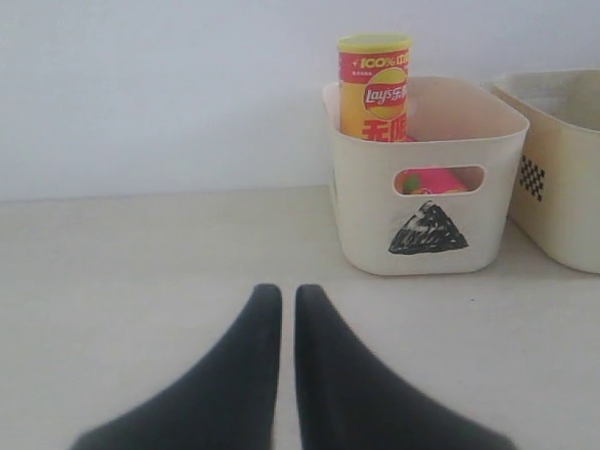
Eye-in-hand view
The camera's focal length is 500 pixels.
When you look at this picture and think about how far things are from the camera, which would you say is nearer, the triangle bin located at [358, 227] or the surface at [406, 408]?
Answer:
The surface at [406, 408]
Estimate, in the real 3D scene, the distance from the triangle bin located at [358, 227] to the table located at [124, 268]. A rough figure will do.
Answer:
Approx. 253 millimetres
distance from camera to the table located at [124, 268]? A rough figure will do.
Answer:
Approx. 537 millimetres
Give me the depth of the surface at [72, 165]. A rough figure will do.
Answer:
Approx. 674 millimetres
